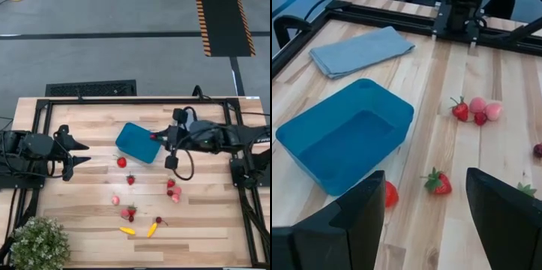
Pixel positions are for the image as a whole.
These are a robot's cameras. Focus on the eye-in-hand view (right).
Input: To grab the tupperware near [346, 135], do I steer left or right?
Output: left
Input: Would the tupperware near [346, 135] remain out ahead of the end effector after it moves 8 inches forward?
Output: yes
